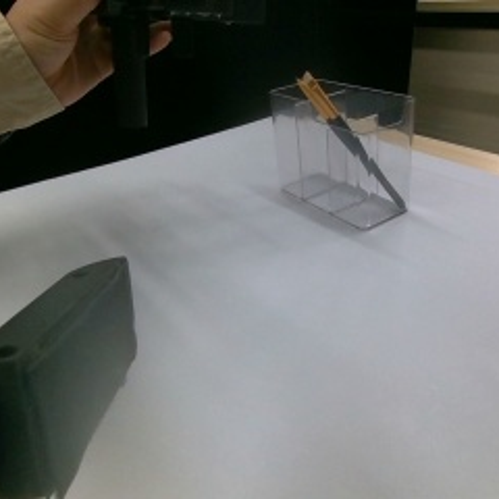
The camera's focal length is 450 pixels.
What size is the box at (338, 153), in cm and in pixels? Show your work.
True span ≈ 12.4 cm
Edge pixels: (334, 217), (344, 84)
Span in the image = sqrt((344 - 334)^2 + (217 - 84)^2) = 133 px
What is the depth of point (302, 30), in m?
1.146
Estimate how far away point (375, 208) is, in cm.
38.3
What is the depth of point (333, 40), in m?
1.206
